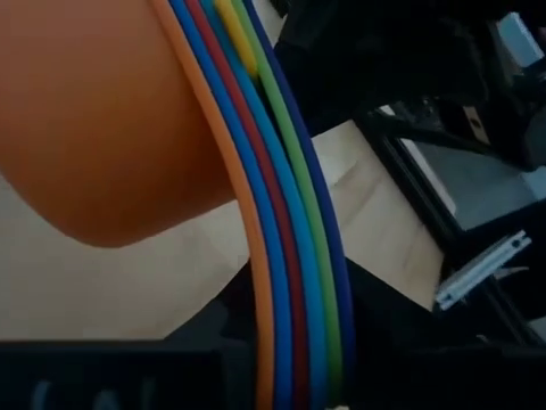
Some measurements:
Depth of the spot at (x=193, y=308) from the viewer? I need it in centimeters. -> It's 24.8 cm away.
what's the real distance the spot at (x=201, y=229) to the spot at (x=255, y=267)
I need it in centimeters. -> About 22.4 cm.
How far from the camera would you say the spot at (x=201, y=229) is? I need it in centimeters. -> About 28.8 cm from the camera.
how far away is the spot at (x=255, y=267) from the camera in this shot
I need it in centimeters. -> Depth: 7.0 cm.
How far into the scene is the spot at (x=158, y=302), counting from the camera? I need it in centimeters. -> I'd estimate 23.2 cm.
Hey, which is nearer the camera, the spot at (x=122, y=294) or the spot at (x=151, y=223)? -> The spot at (x=151, y=223) is nearer.
